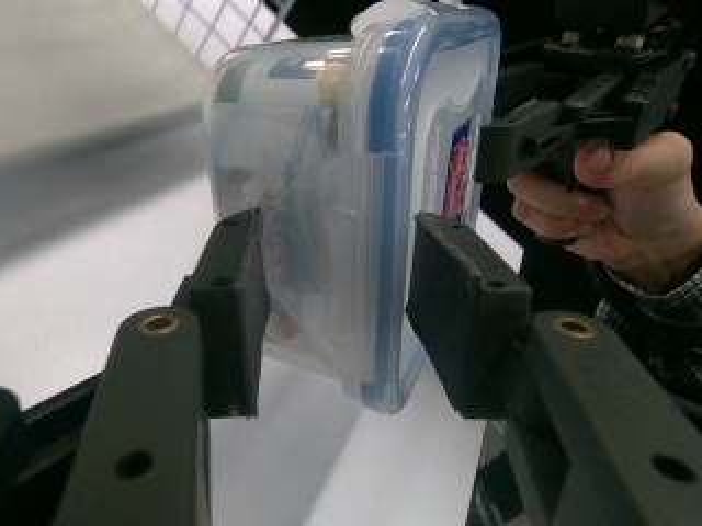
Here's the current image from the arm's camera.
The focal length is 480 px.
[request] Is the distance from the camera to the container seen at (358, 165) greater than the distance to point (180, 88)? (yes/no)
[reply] No
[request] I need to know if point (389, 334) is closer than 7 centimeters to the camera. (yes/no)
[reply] No
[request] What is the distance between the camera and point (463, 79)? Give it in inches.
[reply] Its depth is about 6.0 inches.
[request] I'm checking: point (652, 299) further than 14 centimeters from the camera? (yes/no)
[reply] Yes
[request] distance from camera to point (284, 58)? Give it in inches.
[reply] It's 4.9 inches away.
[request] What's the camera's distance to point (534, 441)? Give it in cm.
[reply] It's about 7.7 centimeters away.
